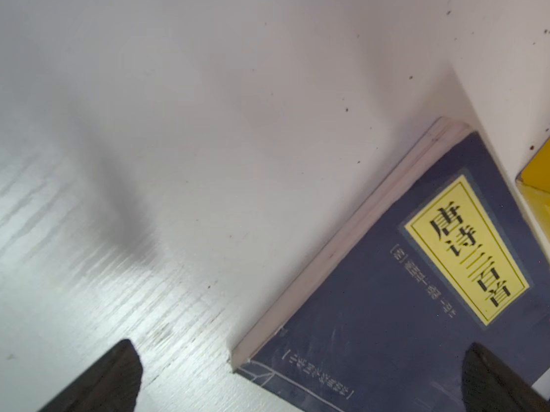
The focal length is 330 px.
The axial distance from the jaws to the book located at (431,276) is 5.6cm.
Compared with the fingertips, the book located at (431,276) sits off to the side by 6.2cm right.
